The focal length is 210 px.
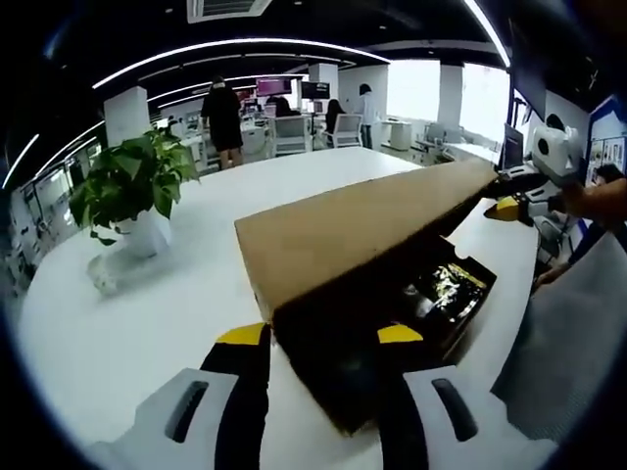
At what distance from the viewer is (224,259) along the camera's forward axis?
40.4cm

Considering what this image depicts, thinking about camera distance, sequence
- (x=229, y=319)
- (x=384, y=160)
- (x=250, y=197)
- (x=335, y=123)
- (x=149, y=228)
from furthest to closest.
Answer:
(x=335, y=123) > (x=384, y=160) > (x=250, y=197) > (x=149, y=228) > (x=229, y=319)

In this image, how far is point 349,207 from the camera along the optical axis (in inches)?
5.39

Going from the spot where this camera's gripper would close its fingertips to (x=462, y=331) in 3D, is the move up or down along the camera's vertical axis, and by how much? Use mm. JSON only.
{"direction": "down", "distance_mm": 71}

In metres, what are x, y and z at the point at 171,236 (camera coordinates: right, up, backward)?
(-0.419, -0.008, -0.476)

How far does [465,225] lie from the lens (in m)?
0.500

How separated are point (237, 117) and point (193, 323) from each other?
2.749m

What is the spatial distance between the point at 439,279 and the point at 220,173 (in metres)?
0.983

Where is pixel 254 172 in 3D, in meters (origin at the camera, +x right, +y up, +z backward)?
(-0.294, 0.270, -0.862)

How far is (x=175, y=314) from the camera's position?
0.281 m

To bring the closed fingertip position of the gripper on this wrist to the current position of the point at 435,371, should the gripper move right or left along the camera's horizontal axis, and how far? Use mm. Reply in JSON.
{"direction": "right", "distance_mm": 46}

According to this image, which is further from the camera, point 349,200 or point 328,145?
point 328,145

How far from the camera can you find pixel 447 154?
342.5 cm

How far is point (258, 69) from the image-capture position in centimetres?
490.0

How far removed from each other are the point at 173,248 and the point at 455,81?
5715mm

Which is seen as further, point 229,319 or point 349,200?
point 229,319

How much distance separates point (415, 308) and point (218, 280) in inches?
13.34

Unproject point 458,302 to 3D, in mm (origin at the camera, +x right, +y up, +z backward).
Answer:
(186, -92, -223)

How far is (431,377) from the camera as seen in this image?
0.054m

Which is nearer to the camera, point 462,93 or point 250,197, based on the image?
point 250,197

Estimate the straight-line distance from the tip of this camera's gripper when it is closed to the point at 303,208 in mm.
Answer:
69

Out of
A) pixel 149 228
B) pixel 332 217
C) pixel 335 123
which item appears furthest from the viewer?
pixel 335 123

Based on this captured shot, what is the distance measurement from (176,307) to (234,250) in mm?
184

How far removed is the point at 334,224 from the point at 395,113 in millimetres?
6103

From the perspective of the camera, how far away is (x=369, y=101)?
10.329ft

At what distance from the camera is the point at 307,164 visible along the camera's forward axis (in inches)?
36.19

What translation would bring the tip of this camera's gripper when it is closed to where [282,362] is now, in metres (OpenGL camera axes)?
(-0.048, -0.122, -0.112)
